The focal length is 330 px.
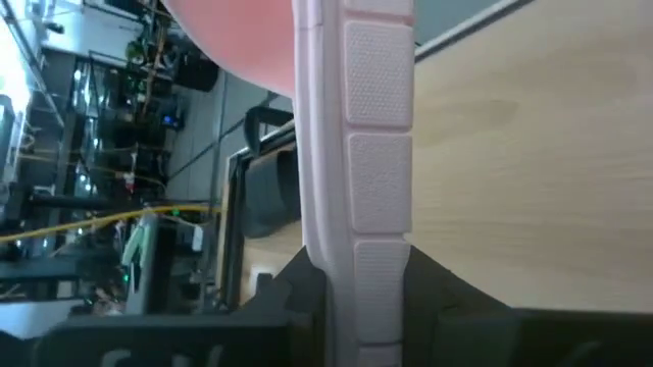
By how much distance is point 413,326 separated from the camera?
0.074 metres

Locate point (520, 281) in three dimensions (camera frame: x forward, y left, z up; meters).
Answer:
(0.179, -0.107, -0.052)

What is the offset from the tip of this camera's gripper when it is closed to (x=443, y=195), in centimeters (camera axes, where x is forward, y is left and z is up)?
(11.8, -7.1, 1.2)

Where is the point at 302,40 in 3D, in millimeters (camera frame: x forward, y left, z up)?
(76, 5, 34)

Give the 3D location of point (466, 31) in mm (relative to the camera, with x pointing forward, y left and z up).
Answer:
(228, -99, 107)

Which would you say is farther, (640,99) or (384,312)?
(640,99)

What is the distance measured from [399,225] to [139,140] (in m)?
5.909

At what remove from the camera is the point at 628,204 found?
0.474 ft

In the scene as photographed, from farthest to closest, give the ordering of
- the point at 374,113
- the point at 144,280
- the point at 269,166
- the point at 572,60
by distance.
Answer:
the point at 144,280 > the point at 269,166 > the point at 572,60 > the point at 374,113

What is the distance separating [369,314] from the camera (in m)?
0.077

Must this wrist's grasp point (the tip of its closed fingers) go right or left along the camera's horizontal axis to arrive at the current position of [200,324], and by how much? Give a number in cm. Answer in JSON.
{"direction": "left", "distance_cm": 2.3}

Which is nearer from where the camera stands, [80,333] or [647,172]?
[80,333]

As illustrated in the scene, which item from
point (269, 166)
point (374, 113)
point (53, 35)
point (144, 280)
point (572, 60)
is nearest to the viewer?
point (374, 113)

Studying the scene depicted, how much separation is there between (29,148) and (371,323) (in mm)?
6083

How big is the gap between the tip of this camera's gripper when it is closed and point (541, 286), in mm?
123

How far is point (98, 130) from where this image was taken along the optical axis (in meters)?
4.827

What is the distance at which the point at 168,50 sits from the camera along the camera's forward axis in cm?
456.2

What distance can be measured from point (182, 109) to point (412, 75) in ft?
19.725

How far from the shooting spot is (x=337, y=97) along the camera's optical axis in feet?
0.241

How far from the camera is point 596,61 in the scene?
0.160m

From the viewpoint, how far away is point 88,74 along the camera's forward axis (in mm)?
4512

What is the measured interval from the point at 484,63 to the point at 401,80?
17.0 centimetres

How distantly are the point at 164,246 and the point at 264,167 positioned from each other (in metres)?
0.583

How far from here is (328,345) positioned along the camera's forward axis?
0.079m

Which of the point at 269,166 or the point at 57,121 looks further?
the point at 57,121

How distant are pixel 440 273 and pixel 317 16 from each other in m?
0.063

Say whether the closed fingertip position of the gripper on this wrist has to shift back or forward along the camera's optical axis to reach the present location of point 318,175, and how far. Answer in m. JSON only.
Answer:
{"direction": "back", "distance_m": 0.034}
